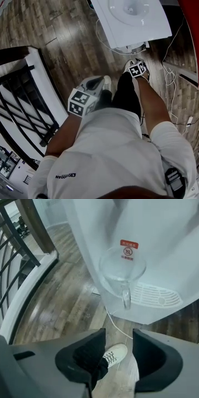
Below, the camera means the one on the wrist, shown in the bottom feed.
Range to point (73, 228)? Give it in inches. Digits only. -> 4.3
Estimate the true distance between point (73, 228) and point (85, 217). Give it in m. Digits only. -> 0.026
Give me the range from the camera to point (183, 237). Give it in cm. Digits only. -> 5.8
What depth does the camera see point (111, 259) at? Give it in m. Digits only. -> 0.162
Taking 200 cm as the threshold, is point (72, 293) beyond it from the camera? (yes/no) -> no
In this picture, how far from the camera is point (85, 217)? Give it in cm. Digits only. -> 9.5
